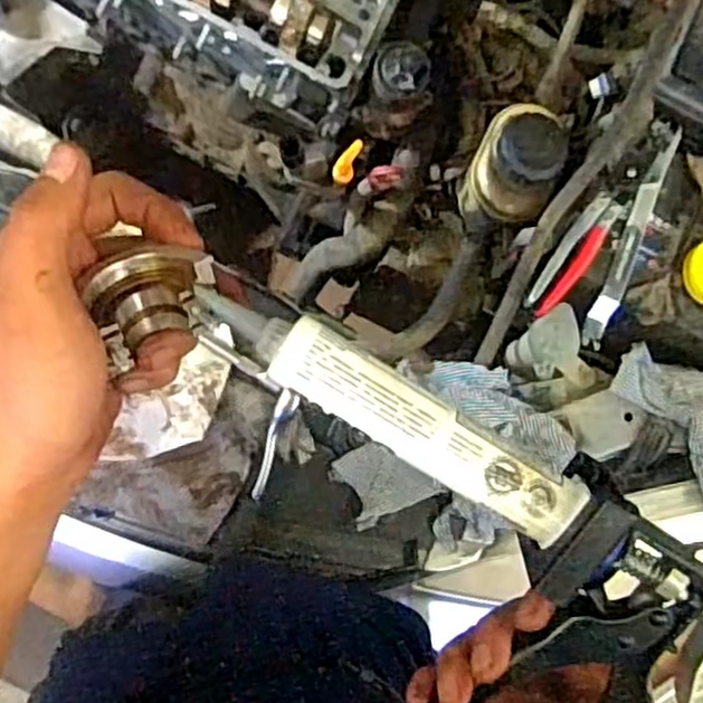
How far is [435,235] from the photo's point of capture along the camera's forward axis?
105.6 centimetres

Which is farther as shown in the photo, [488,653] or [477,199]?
[477,199]

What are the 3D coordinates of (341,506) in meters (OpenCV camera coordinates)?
(-0.009, 0.154, 0.770)

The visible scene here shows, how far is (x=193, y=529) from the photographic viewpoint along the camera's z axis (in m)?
0.776

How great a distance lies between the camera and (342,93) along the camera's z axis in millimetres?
899

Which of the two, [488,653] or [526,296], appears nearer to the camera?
[488,653]

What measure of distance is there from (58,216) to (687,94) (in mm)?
688

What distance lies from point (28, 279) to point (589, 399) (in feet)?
1.978

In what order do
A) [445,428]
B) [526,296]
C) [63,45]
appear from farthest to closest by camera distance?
[63,45], [526,296], [445,428]

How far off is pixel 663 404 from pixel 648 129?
0.262m

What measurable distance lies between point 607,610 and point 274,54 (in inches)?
26.66

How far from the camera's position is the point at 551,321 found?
78.4cm

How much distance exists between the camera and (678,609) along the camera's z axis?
34.6 centimetres

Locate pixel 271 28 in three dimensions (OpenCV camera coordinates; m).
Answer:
(-0.079, -0.316, 0.840)

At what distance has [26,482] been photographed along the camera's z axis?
0.317 meters

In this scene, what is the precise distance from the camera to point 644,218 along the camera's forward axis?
81.2cm

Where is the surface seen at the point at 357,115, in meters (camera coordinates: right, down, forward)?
(0.007, -0.253, 0.912)

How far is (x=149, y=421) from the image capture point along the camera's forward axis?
2.365ft

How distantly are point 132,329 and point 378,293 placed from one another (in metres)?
0.845

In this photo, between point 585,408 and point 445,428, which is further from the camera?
point 585,408

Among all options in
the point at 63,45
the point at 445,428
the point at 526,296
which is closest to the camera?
the point at 445,428

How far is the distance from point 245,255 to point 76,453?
102.1 cm

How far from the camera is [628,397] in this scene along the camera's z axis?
767 millimetres
